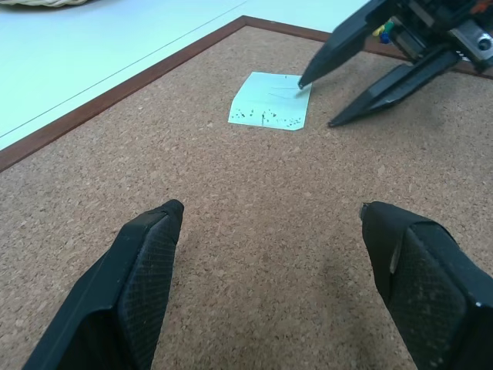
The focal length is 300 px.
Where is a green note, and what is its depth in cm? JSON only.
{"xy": [269, 100], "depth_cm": 22.1}
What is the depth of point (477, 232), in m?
0.14
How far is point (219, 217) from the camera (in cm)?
15.1
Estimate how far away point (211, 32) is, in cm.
30.6
